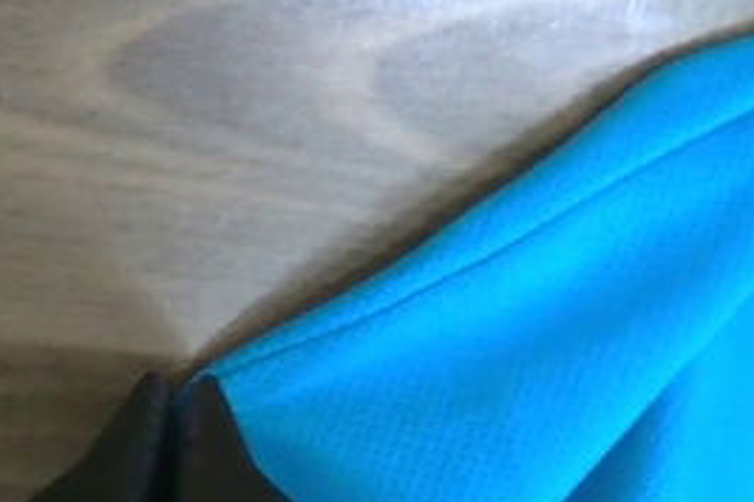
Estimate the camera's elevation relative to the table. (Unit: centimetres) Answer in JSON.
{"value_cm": 14}
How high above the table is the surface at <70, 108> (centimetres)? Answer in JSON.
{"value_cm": 0}
